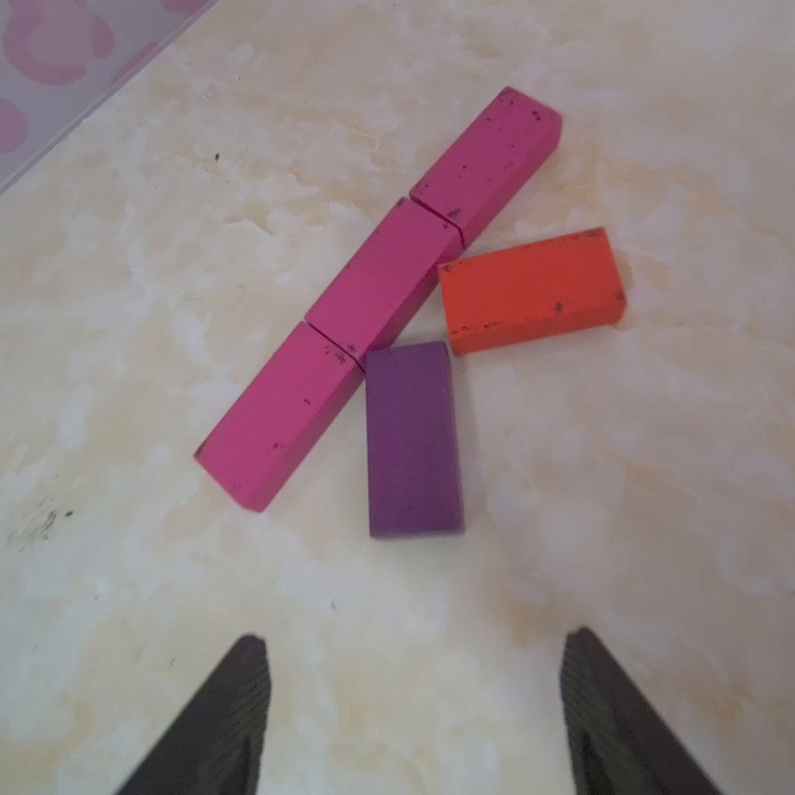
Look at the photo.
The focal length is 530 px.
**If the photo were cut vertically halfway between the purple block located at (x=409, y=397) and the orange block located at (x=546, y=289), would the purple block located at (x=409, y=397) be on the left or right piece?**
left

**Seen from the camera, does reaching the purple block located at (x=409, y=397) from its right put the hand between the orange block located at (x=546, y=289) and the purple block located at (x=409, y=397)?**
yes

